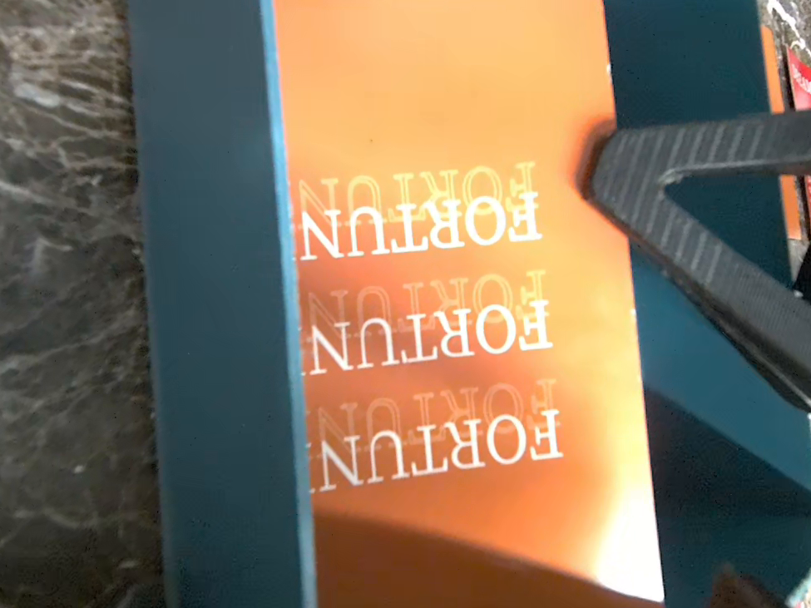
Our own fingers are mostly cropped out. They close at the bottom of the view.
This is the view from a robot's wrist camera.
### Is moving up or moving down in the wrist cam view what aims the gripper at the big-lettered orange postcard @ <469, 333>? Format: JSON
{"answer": "up"}

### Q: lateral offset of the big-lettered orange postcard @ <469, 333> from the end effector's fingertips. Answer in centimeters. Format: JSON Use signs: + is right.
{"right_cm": 0.8}

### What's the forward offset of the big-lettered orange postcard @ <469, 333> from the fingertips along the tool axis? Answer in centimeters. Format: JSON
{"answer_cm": 3.6}

